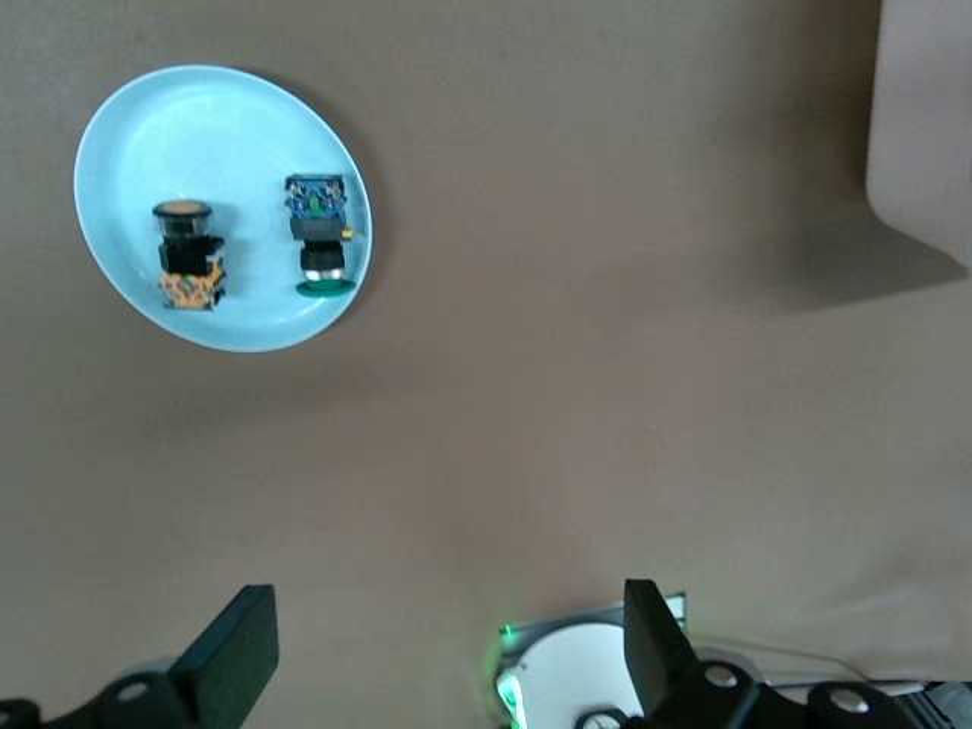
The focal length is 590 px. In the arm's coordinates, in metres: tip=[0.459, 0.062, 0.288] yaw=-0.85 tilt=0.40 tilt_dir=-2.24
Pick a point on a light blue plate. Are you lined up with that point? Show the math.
Light blue plate: at (214, 135)
Spot straight below the gripper: (442, 269)
Error right in the picture: about -0.140 m
Error up in the picture: about 0.097 m
Picture right, in the arm's axes = (cos(yaw), sin(yaw)) = (cos(-0.85), sin(-0.85)) = (0.660, -0.751)
Picture up, in the arm's axes = (-sin(yaw), cos(yaw)) = (0.751, 0.660)
Move = error right * picture right + error up * picture up = -0.140 * (0.660, -0.751) + 0.097 * (0.751, 0.660) = (-0.020, 0.169) m
Target = tip + move = (0.459, 0.062) + (-0.020, 0.169) = (0.439, 0.231) m
Length of the move = sqrt((-0.020)^2 + 0.169^2) = 0.170 m
Lined up (within 0.02 m)? 0.170 >= 0.02, so no
